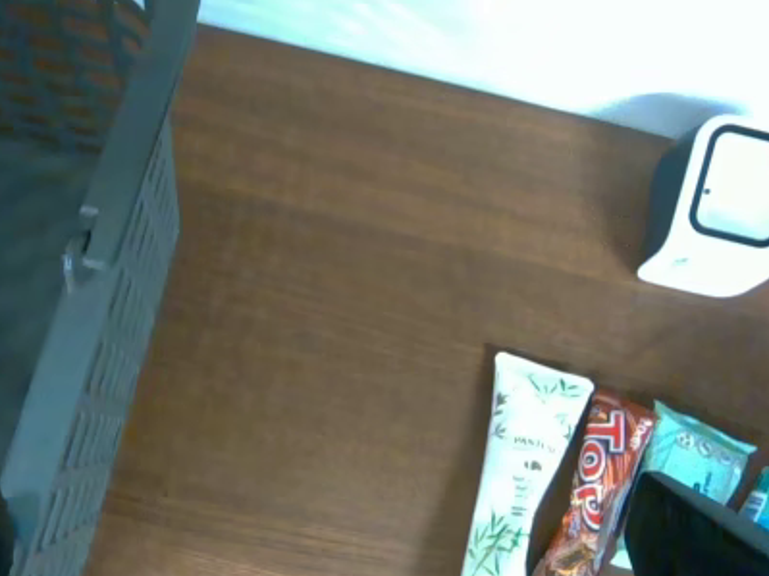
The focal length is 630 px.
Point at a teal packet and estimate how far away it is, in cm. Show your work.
Location: (696, 453)
Edges: (651, 438), (739, 479)
Apparent span = √((739 - 651)² + (479 - 438)²) = 97 px
True span ≈ 7.3 cm
Distance = focal length · true span / apparent span = 630 · 7.3 / 97 = 47.4 cm
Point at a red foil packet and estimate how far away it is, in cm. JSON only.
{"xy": [619, 426], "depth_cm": 47.4}
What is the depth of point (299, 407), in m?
0.49
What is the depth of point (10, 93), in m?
0.43
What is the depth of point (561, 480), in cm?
49.1
